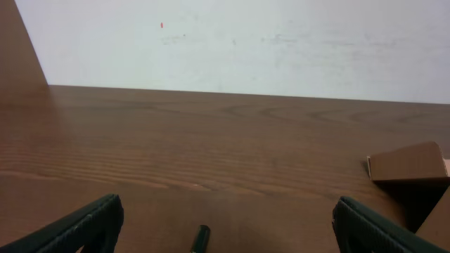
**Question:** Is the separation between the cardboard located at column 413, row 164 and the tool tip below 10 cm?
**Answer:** no

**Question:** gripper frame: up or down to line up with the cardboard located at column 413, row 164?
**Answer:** down

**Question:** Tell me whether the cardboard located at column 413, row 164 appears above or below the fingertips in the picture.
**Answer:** above

